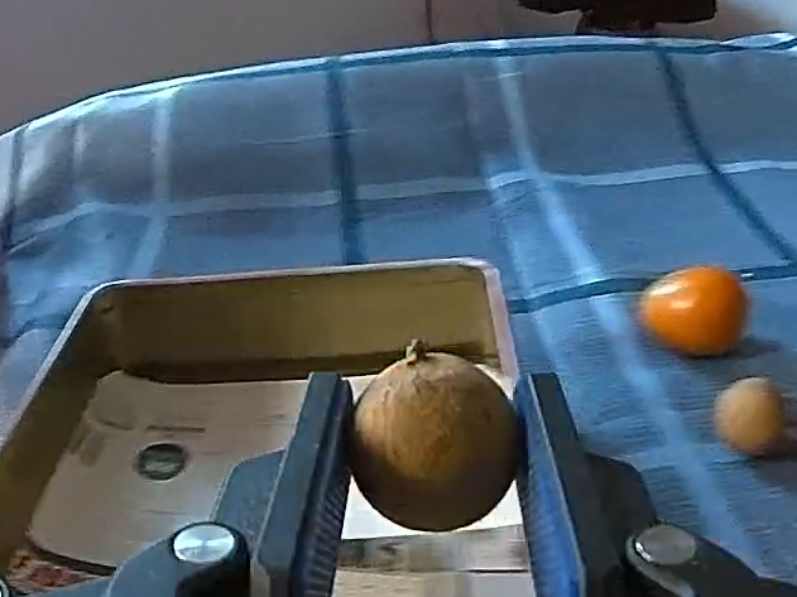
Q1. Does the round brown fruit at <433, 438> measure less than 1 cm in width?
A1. no

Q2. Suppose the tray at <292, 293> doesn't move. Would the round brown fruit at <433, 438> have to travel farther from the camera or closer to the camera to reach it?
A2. farther

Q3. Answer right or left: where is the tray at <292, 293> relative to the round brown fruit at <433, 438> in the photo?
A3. left

